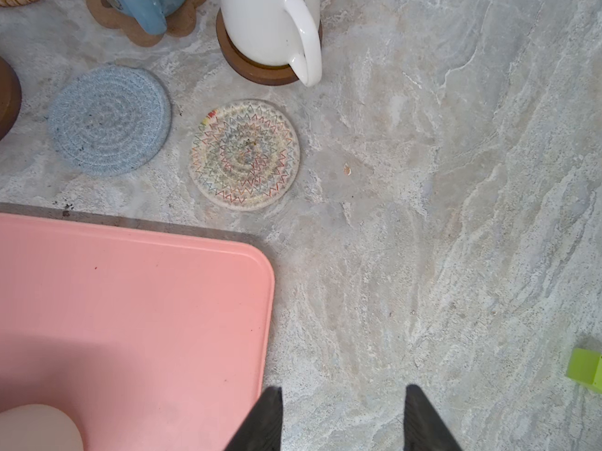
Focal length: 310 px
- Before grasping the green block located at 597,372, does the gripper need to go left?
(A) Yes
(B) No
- (B)
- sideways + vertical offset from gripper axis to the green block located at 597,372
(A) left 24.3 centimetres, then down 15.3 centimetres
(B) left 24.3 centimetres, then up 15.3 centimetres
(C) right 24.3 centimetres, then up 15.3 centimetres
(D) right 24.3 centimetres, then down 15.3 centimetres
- (D)
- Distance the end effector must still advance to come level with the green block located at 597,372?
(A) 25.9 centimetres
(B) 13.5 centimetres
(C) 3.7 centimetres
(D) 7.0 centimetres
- (B)
